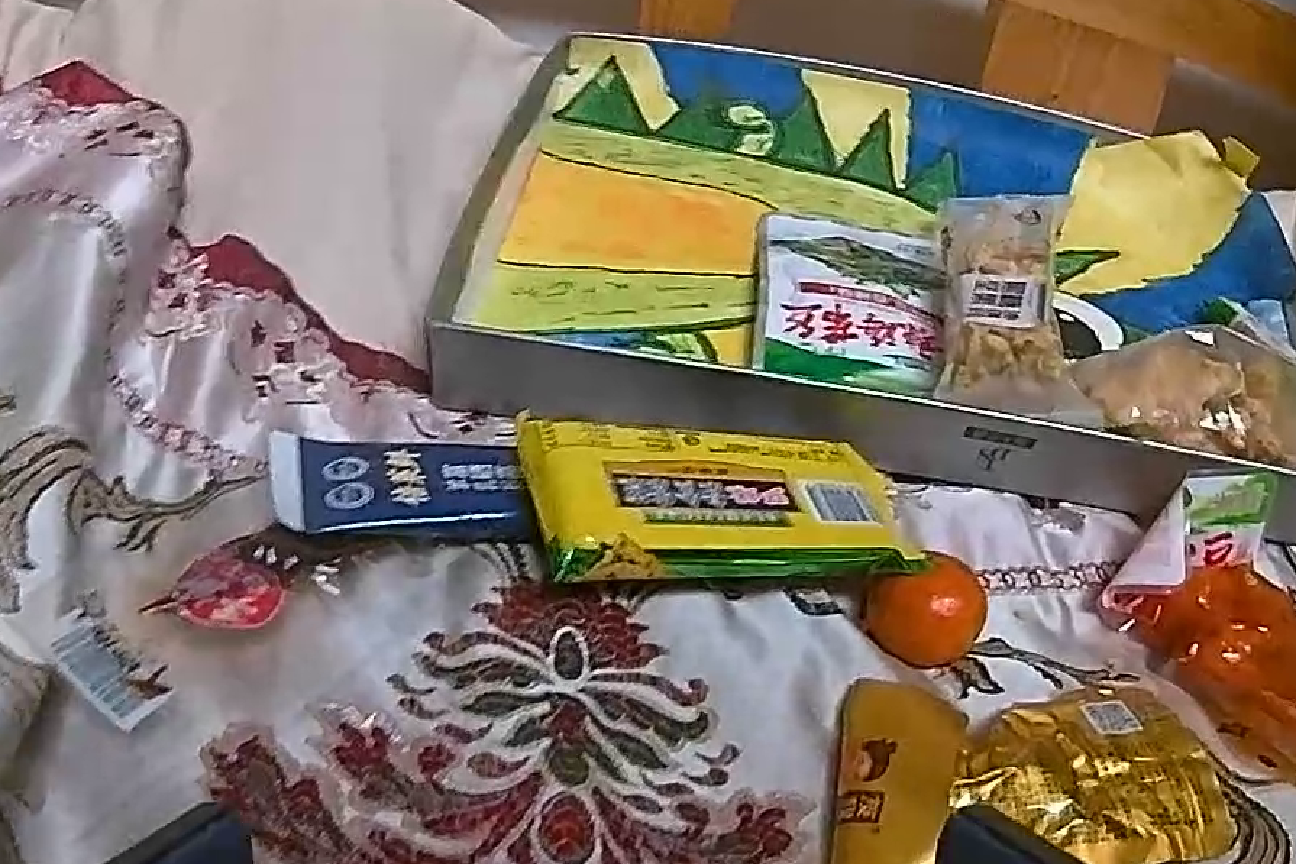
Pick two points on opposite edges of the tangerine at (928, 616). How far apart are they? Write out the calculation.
Physical size ≈ 2.7 cm
Opposite edges: (913, 572), (945, 666)
Size in the image = sqrt((945 - 913)^2 + (666 - 572)^2) = 99 px
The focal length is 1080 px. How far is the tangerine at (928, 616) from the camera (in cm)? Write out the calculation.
Distance from the camera = focal length * physical size / size in the image = 1080 * 2.7 / 99 = 29.5 cm
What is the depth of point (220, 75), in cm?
39.3
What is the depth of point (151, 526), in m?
0.278
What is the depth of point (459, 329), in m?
0.326
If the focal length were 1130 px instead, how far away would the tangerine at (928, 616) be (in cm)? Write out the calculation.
Distance from the camera = focal length * physical size / size in the image = 1130 * 2.7 / 99 = 30.8 cm
